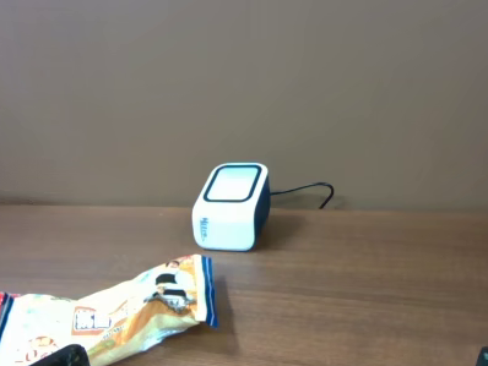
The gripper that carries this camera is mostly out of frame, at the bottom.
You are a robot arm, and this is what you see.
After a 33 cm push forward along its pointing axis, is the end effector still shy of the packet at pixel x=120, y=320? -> No
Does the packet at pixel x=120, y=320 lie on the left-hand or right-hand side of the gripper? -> Left
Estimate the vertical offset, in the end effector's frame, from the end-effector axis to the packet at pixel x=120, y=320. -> 16.0 cm down
